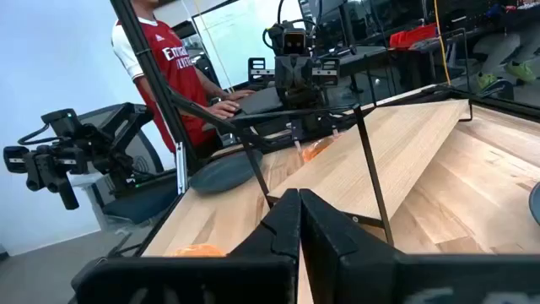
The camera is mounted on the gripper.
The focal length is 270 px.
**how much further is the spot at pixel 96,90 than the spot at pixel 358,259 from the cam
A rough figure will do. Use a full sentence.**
The spot at pixel 96,90 is more remote from the camera than the spot at pixel 358,259 by 2.3 meters.

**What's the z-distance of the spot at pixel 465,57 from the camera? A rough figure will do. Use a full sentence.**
In this image, the depth of the spot at pixel 465,57 is roughly 2.2 meters.

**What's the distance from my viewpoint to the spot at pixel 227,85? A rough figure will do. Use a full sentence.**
From the lens, the spot at pixel 227,85 is about 3.2 meters away.

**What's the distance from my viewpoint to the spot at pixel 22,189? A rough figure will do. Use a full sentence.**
The picture puts the spot at pixel 22,189 at a depth of 2.5 meters.

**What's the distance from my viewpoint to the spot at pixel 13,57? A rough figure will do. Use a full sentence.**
The camera is separated from the spot at pixel 13,57 by 2.2 meters.

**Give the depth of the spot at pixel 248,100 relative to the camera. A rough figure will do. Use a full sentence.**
Measured from the camera, the spot at pixel 248,100 is 1.3 meters away.

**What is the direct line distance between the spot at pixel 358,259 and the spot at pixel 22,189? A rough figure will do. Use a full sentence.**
distance from the spot at pixel 358,259 to the spot at pixel 22,189 is roughly 3.3 meters

